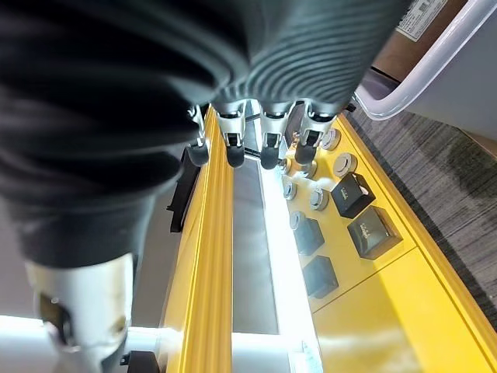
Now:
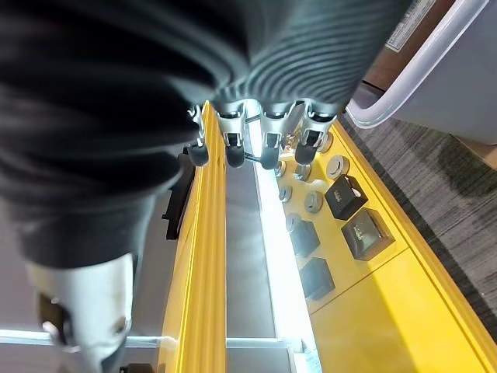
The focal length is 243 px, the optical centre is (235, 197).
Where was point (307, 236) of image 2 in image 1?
[312, 234]
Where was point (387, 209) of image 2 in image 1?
[396, 207]
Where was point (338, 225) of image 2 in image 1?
[344, 223]
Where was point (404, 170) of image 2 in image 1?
[413, 170]
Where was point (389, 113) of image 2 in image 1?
[403, 104]
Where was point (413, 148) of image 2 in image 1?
[422, 148]
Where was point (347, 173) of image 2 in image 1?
[355, 171]
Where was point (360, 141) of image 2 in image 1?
[368, 140]
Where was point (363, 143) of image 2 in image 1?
[371, 142]
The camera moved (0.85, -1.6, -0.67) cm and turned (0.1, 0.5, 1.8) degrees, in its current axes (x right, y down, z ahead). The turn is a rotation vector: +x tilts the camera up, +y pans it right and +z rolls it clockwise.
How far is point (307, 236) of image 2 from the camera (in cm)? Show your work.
Same point in image 1: (312, 234)
Lens distortion: small
Corrected for the turn = (312, 234) rotated by (-0.1, -0.5, -1.8) degrees = (311, 232)
Disparity in x = 311 − 307 = 4 px, too small to triangulate
Depth by eye ≈ 85.6 cm
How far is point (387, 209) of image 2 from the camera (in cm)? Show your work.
Same point in image 1: (396, 207)
Lens distortion: small
Corrected for the turn = (396, 207) rotated by (-0.1, -0.5, -1.8) degrees = (393, 202)
Disparity in y = 202 − 209 = -7 px, too small to triangulate
Depth by eye ≈ 60.5 cm
